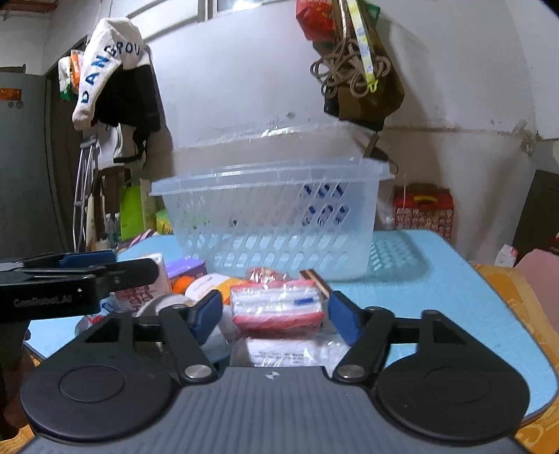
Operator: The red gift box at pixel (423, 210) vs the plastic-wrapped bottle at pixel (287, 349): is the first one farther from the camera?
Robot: Yes
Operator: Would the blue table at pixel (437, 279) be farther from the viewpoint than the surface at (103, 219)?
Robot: No
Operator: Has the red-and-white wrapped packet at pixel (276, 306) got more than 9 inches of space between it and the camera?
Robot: No
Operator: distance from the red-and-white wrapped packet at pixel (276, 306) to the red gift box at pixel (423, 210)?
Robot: 99.3 centimetres
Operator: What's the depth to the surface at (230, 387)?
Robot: 5.1 centimetres
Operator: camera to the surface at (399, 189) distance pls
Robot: 97.9 centimetres
